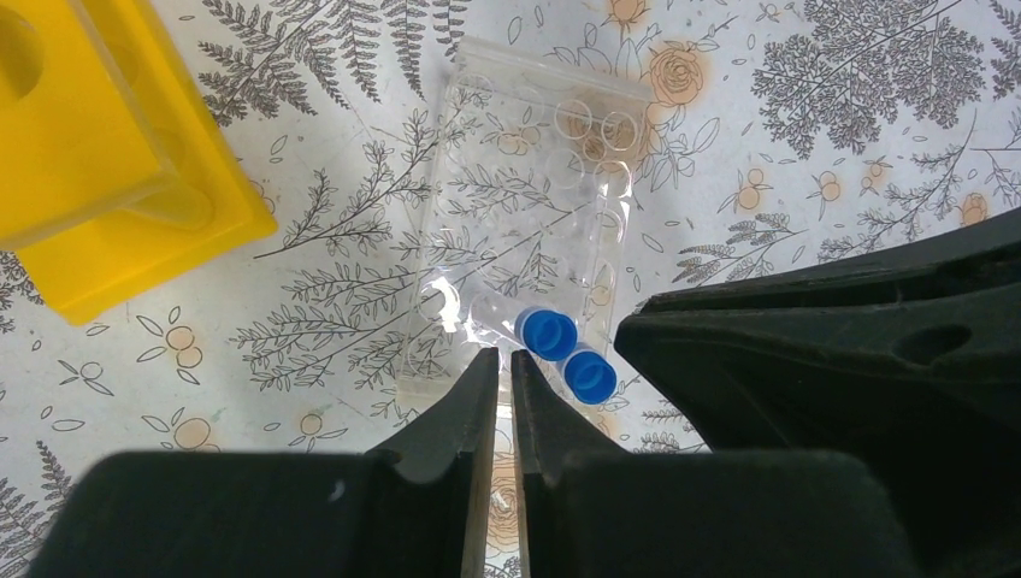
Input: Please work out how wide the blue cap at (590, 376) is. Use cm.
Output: The width of the blue cap at (590, 376) is 1.4 centimeters.
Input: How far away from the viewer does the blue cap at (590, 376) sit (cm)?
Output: The z-distance from the camera to the blue cap at (590, 376) is 14.0 centimeters.
